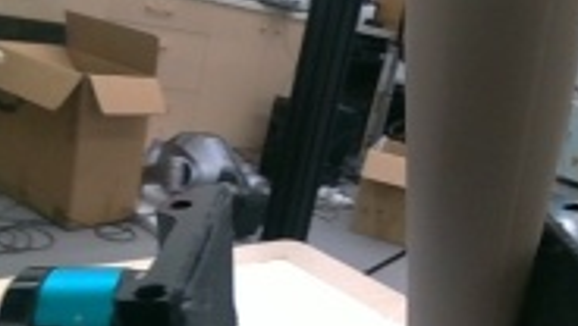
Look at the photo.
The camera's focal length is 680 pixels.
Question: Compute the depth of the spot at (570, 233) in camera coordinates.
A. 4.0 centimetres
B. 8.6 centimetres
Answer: B.

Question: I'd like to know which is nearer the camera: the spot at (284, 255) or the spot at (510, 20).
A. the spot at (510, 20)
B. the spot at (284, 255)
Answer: A.

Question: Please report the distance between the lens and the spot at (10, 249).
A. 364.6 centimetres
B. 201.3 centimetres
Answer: B.

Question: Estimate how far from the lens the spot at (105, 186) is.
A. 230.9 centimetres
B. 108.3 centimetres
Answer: A.

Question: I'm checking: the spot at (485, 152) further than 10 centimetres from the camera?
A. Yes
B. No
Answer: B.

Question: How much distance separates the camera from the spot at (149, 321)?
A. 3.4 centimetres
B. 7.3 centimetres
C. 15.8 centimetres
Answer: B.

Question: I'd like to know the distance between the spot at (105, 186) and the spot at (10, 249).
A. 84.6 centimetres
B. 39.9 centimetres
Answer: B.

